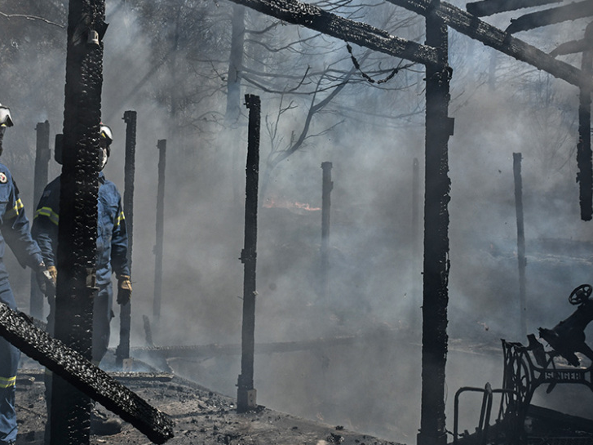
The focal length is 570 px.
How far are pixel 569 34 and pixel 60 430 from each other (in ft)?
81.3

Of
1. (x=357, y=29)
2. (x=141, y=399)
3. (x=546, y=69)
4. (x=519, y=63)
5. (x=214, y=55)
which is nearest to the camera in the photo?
(x=141, y=399)

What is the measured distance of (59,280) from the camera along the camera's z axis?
3001 millimetres

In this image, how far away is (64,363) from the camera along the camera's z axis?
2228 mm

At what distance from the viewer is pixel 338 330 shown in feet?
52.8

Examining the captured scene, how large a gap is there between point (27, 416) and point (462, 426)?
9.51m

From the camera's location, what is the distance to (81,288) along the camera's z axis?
9.85 feet

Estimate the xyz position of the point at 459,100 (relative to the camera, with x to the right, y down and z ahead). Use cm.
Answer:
(816, -613, 2871)

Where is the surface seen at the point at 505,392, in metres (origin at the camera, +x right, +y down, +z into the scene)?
(1.88, 1.53, 5.15)

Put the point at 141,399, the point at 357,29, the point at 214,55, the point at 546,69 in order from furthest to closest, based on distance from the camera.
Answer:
the point at 214,55
the point at 546,69
the point at 357,29
the point at 141,399

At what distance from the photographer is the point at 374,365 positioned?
554 inches

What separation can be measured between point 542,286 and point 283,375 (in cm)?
945

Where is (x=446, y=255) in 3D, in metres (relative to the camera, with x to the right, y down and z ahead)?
(1.45, 0.32, 5.52)

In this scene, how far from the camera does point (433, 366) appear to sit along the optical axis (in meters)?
5.37

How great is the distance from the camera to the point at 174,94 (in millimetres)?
22645

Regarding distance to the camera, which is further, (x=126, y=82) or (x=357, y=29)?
(x=126, y=82)

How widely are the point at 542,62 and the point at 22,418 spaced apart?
700cm

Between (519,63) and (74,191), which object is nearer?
(74,191)

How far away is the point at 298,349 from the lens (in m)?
12.4

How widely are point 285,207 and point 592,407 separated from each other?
18.9 meters

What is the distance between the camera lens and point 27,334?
2148mm

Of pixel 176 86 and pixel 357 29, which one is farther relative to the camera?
pixel 176 86

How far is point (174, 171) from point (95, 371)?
76.3 feet
